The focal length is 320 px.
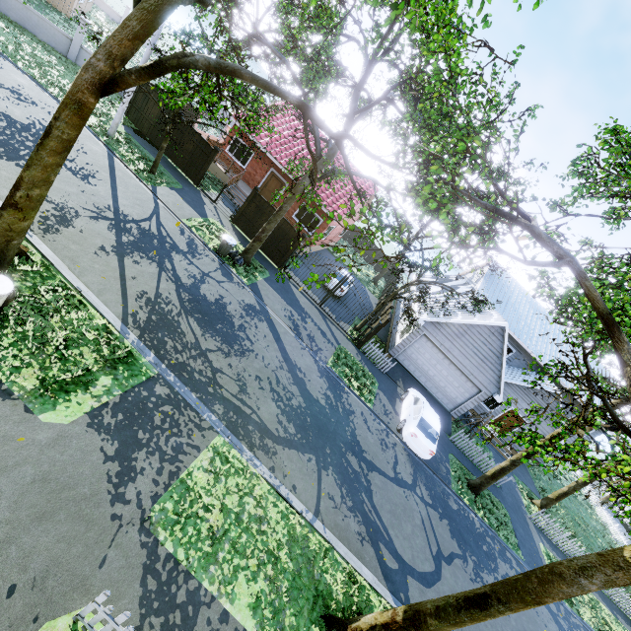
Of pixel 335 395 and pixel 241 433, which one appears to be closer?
pixel 241 433

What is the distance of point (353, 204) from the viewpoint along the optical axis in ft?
18.2

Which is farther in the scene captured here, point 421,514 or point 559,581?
point 421,514

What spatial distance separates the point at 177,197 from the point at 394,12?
15.4m

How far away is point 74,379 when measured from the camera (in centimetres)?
681

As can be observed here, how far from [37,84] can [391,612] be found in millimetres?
23926

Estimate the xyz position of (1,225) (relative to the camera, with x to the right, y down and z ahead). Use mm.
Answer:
(-6967, -2002, 7000)

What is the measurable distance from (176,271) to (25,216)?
5217 mm

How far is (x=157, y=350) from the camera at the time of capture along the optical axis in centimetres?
895

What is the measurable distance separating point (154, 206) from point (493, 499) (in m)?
22.8

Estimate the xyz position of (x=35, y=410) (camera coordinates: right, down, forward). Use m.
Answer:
(-5.26, 1.79, 5.93)

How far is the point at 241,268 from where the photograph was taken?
15.5 m

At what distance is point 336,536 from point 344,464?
2464 millimetres

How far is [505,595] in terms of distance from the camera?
17.2 feet

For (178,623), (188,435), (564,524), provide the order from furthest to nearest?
(564,524) → (188,435) → (178,623)

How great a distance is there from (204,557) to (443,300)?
70.3 ft

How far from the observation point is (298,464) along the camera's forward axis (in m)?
9.55

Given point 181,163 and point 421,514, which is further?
point 181,163

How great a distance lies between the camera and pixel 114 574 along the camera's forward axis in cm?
512

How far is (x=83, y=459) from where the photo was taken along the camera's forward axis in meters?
5.89

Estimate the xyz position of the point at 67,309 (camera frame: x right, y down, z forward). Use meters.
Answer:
(-6.17, -0.16, 7.85)

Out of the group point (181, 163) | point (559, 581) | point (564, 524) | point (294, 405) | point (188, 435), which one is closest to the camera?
point (559, 581)

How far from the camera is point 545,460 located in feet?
25.1
